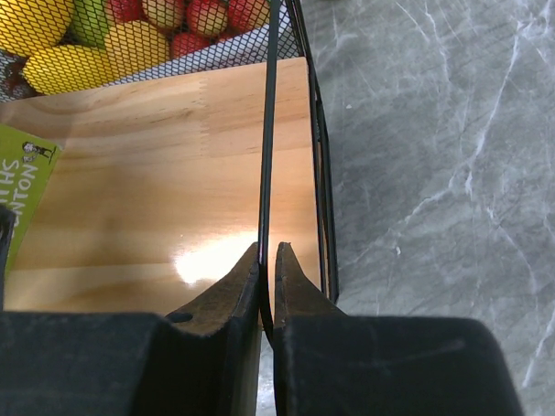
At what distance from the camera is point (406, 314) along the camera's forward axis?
33.5 centimetres

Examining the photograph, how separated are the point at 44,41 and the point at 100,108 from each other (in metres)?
0.17

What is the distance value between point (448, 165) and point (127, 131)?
11.14 inches

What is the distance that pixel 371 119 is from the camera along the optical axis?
36.1cm

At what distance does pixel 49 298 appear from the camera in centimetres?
22.1

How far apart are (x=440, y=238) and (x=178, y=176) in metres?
0.25

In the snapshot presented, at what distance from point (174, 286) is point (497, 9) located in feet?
1.29

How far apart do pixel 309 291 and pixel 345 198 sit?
27.4cm

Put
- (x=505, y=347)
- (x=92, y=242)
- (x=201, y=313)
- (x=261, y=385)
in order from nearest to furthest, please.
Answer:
1. (x=201, y=313)
2. (x=261, y=385)
3. (x=92, y=242)
4. (x=505, y=347)

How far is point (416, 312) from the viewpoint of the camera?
1.092 feet

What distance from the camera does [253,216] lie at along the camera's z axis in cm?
19.9

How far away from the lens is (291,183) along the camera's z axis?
0.646 feet

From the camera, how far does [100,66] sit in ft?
1.10

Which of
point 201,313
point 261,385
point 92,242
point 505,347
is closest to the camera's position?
point 201,313

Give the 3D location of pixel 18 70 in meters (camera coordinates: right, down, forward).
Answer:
(-0.255, -0.136, 0.356)

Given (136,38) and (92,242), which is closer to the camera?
(92,242)

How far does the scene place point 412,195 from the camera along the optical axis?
34.5 cm

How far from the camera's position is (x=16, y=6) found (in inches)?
12.27

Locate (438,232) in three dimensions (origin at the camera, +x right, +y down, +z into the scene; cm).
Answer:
(15.2, 2.3, 33.7)

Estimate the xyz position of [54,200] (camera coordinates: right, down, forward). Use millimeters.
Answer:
(-140, -5, 227)

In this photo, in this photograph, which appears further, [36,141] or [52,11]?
[52,11]

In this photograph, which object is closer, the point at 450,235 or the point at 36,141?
the point at 36,141

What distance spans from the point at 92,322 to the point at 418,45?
404 millimetres
